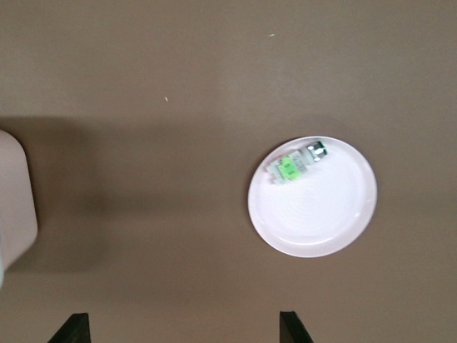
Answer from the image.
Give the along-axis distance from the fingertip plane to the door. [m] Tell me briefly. I can't answer that: there isn't a door in the photo.
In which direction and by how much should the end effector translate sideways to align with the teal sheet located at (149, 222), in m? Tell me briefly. There isn't a teal sheet in this view.
